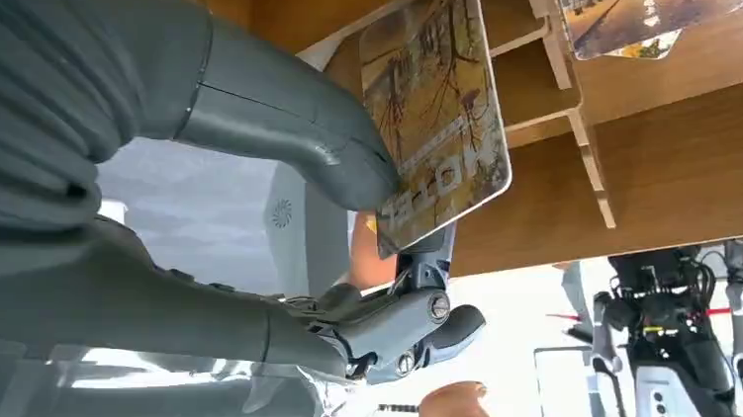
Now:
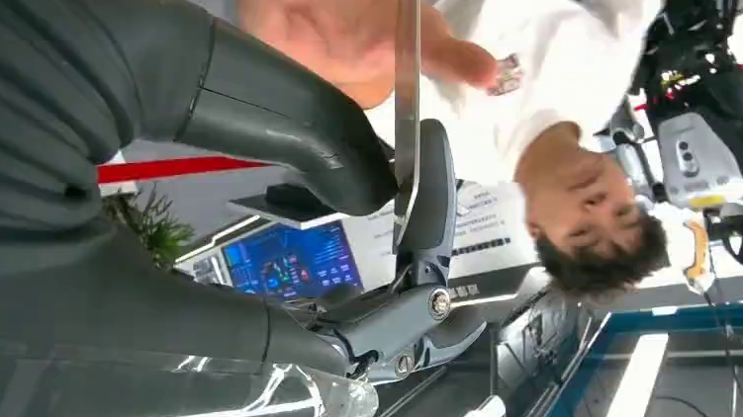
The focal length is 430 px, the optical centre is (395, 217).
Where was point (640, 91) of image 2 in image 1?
[623, 328]
